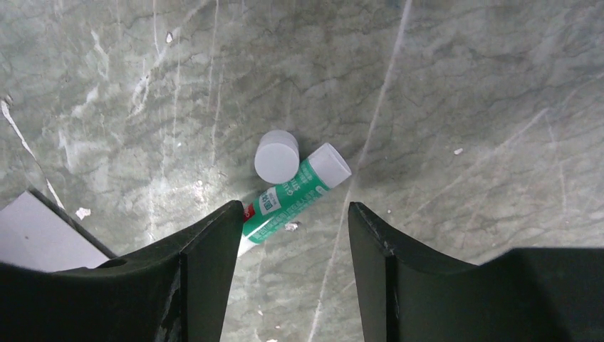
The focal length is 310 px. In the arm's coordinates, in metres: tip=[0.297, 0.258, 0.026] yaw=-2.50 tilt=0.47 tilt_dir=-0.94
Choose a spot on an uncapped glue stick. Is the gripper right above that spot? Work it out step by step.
Uncapped glue stick: pixel (292, 197)
Going straight down, the gripper lands at: (295, 208)
Offset right in the image ≈ -0.001 m
Offset up in the image ≈ 0.007 m
Image right, in the arm's axes = (cos(yaw), sin(yaw)) = (cos(-2.50), sin(-2.50)) = (-0.801, -0.598)
Image up, in the arm's axes = (-sin(yaw), cos(yaw)) = (0.598, -0.801)
Move = offset right * image right + offset up * image up = -0.001 * (-0.801, -0.598) + 0.007 * (0.598, -0.801) = (0.005, -0.005) m
Target = tip + move = (0.297, 0.258) + (0.005, -0.005) = (0.302, 0.253) m
Length of the move = sqrt(0.005^2 + (-0.005)^2) = 0.007 m
Lined up (within 0.02 m)? 0.007 < 0.02, so yes
